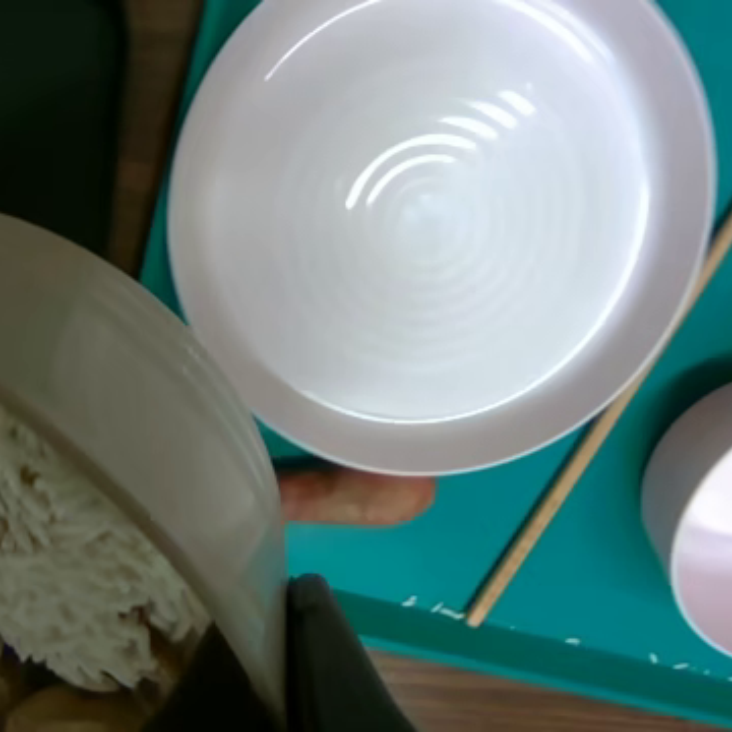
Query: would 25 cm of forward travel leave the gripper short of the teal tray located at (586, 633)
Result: No
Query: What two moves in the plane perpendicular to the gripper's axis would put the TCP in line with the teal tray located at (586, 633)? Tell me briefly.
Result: You'd move 5.6 in to the right and 7.0 in down.
